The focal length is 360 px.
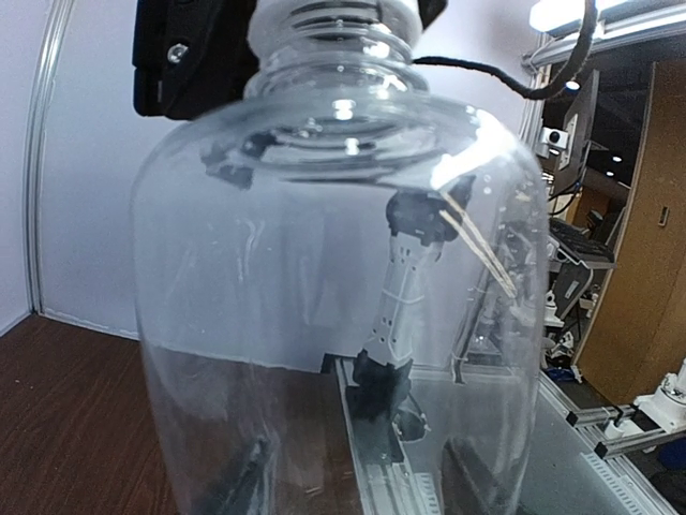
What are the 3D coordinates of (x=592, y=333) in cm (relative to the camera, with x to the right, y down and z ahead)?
(199.5, 54.0, 252.3)

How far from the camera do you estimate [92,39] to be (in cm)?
50.1

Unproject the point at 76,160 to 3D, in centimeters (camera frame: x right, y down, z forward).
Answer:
(-56.6, -22.1, 57.1)

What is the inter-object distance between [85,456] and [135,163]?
1.709 ft

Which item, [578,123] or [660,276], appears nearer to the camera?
[578,123]

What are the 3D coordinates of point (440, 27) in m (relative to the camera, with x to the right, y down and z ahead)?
(0.172, -0.473, 0.590)

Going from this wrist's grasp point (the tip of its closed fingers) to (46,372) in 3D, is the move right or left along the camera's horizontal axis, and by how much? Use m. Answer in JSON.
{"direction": "left", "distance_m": 0.527}

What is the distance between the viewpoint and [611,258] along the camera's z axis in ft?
2.598

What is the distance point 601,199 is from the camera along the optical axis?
354.1 cm

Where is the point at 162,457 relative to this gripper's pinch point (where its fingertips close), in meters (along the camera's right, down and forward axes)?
(-0.257, 0.202, 0.302)

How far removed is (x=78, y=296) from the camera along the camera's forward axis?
2.129 feet

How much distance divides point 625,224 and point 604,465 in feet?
8.556

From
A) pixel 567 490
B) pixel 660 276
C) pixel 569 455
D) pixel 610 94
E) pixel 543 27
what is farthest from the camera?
pixel 610 94

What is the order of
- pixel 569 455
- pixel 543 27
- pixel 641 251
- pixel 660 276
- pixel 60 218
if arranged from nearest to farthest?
pixel 543 27
pixel 569 455
pixel 60 218
pixel 660 276
pixel 641 251

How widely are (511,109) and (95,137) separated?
851mm

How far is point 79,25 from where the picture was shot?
0.485 meters

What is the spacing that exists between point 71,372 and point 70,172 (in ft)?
1.326

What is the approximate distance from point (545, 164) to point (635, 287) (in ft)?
7.457

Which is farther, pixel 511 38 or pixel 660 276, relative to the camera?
pixel 660 276

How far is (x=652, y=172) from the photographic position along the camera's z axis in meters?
2.059

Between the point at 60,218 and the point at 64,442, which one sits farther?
the point at 60,218

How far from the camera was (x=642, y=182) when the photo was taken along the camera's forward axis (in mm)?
2163

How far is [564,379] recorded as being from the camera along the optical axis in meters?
2.402

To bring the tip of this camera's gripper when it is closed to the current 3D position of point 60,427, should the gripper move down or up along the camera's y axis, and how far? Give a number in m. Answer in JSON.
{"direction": "down", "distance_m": 0.175}

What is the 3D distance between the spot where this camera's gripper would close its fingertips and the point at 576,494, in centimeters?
60.7

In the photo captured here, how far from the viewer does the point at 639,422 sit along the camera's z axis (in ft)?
2.144

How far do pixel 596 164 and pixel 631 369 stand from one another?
3.029m
